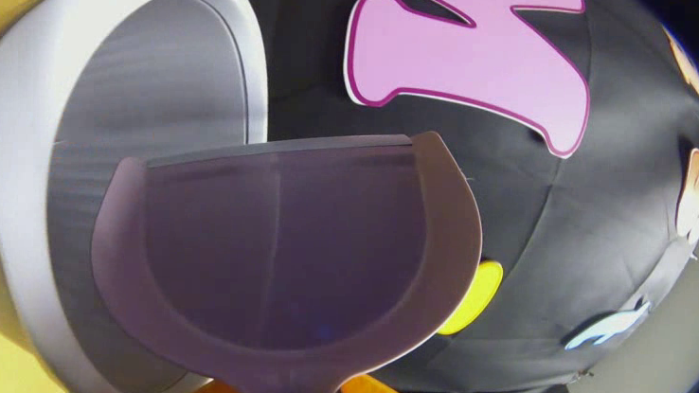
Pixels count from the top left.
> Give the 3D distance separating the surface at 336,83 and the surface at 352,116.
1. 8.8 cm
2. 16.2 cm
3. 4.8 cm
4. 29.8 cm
3
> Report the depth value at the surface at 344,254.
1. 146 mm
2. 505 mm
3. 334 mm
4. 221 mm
1
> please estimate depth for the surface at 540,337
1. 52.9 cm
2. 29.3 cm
1
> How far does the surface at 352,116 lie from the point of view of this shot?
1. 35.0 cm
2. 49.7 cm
1
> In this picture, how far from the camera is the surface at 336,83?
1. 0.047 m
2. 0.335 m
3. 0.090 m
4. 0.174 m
2
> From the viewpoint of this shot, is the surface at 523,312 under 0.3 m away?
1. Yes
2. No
2
